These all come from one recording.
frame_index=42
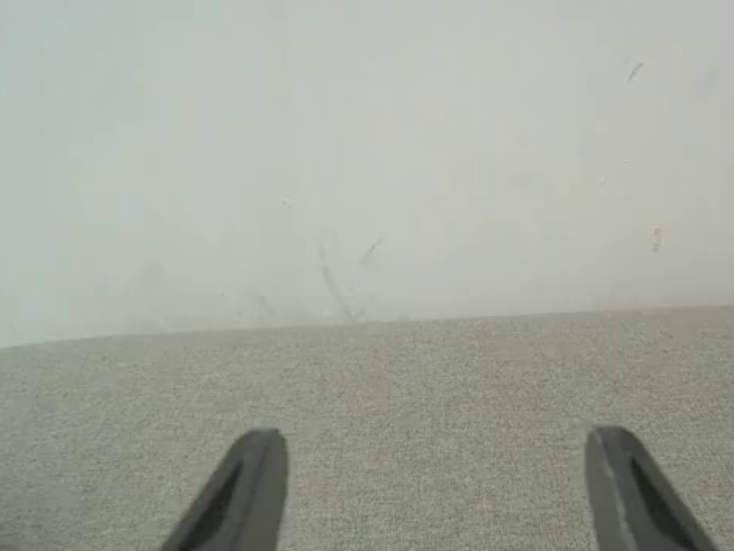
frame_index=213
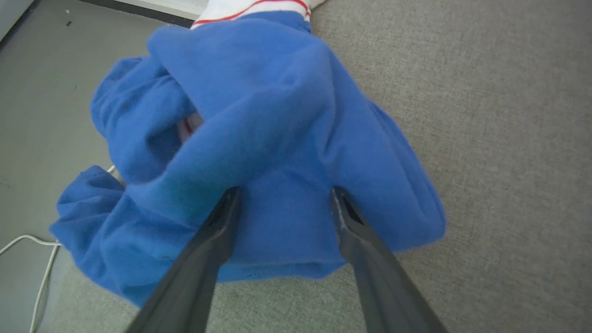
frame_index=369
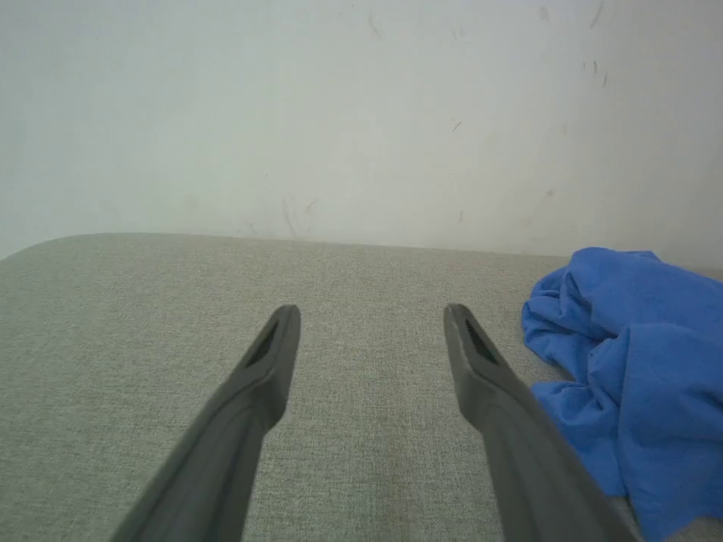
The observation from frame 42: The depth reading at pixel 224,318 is 0.644 m.
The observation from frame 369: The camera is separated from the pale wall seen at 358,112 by 0.474 m.
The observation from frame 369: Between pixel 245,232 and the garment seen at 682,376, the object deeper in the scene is pixel 245,232.
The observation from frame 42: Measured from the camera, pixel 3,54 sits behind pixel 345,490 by 0.238 m.
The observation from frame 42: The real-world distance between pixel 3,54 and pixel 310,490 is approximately 0.403 m.
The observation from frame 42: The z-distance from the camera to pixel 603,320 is 0.445 m.
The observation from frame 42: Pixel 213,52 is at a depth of 0.553 m.
